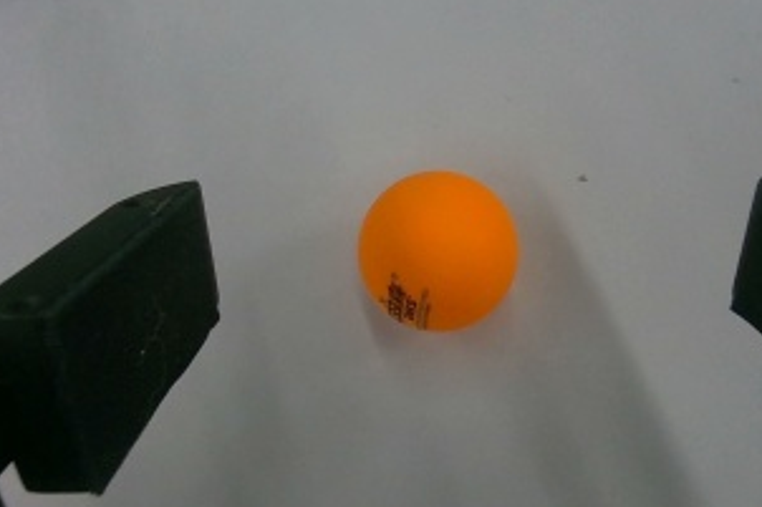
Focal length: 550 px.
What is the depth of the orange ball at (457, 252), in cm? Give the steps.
Real span: about 3.9 cm
Endpoints: (357, 252), (518, 252)
Apparent span = 518 - 357 = 161 px
Distance from the camera = focal length * real span / apparent span = 550 * 3.9 / 161 = 13.3 cm
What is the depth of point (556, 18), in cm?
18.2
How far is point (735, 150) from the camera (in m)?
0.165
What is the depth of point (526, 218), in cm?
16.2
